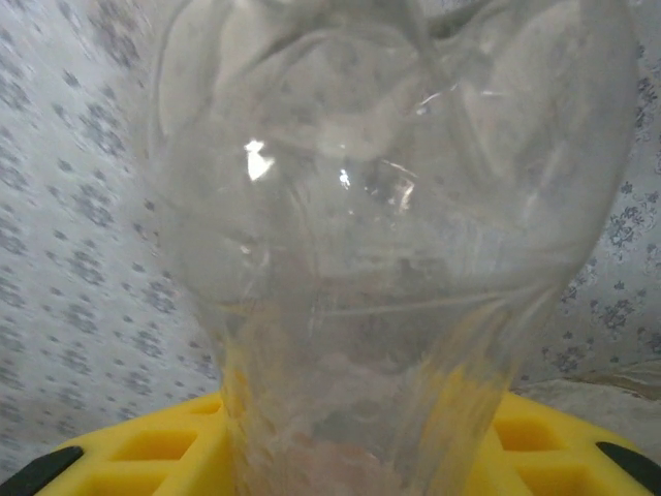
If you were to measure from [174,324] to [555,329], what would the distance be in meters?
0.479

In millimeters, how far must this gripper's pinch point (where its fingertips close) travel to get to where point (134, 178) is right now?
381

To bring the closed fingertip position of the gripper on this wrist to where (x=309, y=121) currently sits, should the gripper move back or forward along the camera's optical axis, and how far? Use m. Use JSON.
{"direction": "forward", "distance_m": 0.320}

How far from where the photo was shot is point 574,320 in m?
0.494

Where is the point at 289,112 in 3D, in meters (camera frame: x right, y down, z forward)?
(-0.043, -0.140, 0.414)

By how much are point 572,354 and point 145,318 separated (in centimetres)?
55.3

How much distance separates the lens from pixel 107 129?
37.6 centimetres

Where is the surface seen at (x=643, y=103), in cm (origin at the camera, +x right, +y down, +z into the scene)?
(27.6, -12.8, 35.4)

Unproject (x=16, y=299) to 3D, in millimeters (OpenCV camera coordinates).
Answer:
(-388, 62, 490)

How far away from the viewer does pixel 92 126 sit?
375mm

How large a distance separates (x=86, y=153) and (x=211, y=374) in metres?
0.324

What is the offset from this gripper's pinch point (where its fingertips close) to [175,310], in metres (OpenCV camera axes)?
(-0.194, 0.041, 0.402)

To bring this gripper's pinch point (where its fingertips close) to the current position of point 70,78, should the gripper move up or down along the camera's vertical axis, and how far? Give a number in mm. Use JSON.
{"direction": "up", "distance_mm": 186}

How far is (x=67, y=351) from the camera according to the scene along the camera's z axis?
0.540m

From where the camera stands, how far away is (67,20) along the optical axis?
0.329m

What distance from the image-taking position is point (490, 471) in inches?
2.18

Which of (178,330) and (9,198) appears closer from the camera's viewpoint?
(9,198)

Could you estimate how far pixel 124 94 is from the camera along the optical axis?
0.359 meters

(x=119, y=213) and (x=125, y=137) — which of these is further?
(x=119, y=213)

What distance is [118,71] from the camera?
34.9cm

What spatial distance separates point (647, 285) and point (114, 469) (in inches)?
22.27

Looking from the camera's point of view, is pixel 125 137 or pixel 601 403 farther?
pixel 601 403

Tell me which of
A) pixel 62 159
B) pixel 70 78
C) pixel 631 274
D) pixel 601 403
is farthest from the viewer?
pixel 601 403

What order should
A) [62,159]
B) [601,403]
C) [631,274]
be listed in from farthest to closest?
[601,403], [631,274], [62,159]

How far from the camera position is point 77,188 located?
409mm

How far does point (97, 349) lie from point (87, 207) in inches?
8.70

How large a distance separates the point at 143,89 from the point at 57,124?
0.311 feet
